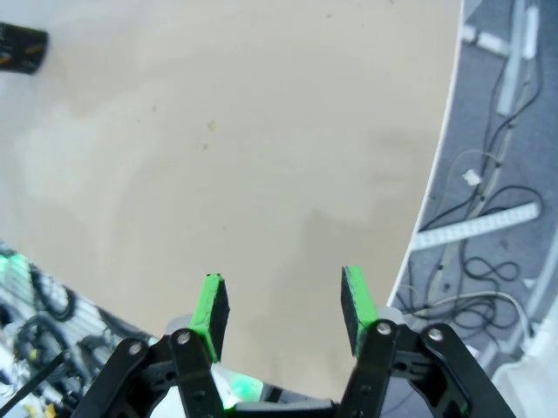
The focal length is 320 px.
1. The surface at 23,205 is how far from the camera? In mm, please. Roughly is fine. Use a full sentence.
Looking through the camera, the surface at 23,205 is about 423 mm away.
2. Estimate how far from the lens the surface at 531,88 is. In mm, please. Roughly is fine. Use a full sentence.
The surface at 531,88 sits 901 mm from the camera.
3. Let me check the distance from the surface at 23,205 to the surface at 23,156. In mm, please. Roughly is fine. Use a full sentence.
Going straight from the surface at 23,205 to the surface at 23,156 covers 85 mm.
4. The surface at 23,156 is how far from the camera? In mm, please. Roughly is fine. Use a full sentence.
Seen from the camera, the surface at 23,156 lies at a depth of 405 mm.
5. Which has the lower depth value, the surface at 500,276 or the surface at 384,189? Use a full sentence.
Of the surface at 500,276 and the surface at 384,189, the one in front from the camera's view is the surface at 384,189.
6. Which one is more distant from the lens: the surface at 297,195 or the surface at 110,335? Use a full sentence.
When the surface at 297,195 and the surface at 110,335 are compared by camera distance, the farther is the surface at 110,335.
